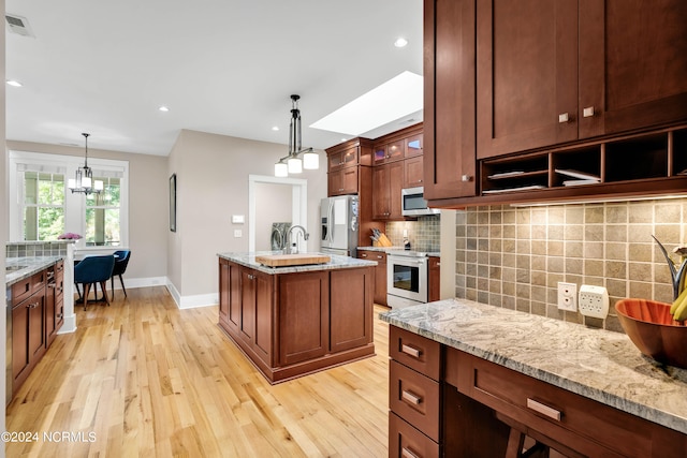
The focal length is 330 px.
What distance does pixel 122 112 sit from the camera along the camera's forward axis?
4.18m

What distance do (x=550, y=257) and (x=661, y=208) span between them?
394 mm

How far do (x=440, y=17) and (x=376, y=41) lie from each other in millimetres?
1216

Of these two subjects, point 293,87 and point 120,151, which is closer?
point 293,87

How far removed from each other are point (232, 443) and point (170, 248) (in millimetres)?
5318

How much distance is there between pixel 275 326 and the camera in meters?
2.57

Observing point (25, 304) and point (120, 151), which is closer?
point (25, 304)

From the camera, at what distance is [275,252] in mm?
3533

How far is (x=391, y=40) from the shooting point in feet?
8.45

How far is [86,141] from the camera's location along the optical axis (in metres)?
5.55

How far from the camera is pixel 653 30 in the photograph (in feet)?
3.02

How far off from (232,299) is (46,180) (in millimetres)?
5075

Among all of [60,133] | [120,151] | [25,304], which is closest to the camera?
[25,304]

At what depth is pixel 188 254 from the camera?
4.92m

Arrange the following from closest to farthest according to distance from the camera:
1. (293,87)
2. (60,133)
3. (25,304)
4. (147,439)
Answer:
1. (147,439)
2. (25,304)
3. (293,87)
4. (60,133)

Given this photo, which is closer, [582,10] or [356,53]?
[582,10]

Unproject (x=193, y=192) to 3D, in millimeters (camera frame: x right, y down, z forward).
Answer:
(-2261, -551, 4961)

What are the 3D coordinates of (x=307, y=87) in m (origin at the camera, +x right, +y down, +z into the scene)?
(-0.37, -1.47, 3.41)

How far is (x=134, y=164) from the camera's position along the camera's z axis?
6.52 m

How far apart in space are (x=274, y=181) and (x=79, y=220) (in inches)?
148

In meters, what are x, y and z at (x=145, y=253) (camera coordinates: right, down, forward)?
(-4.00, 0.50, 6.64)

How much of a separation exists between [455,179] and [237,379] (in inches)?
91.7

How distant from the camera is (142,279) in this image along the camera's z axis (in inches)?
259
